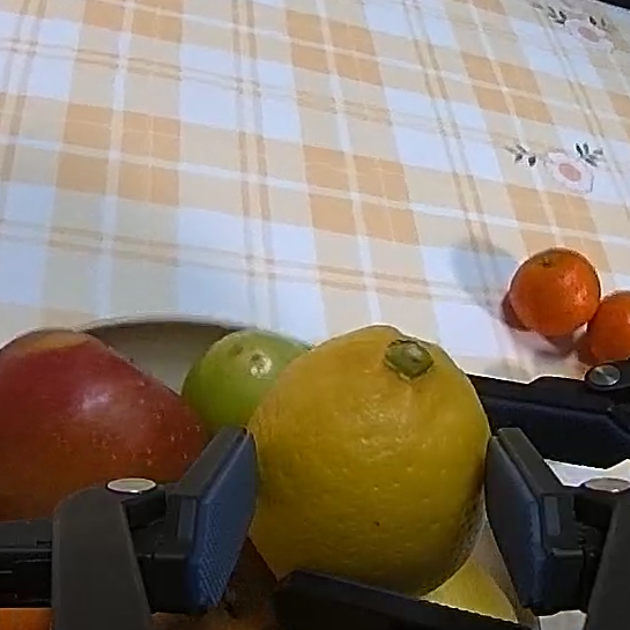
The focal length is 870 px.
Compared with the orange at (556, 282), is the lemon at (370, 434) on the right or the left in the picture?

Left.

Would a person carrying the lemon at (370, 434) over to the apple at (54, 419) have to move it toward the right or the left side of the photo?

Left.

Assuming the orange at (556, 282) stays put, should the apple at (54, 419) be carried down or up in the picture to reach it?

Up.

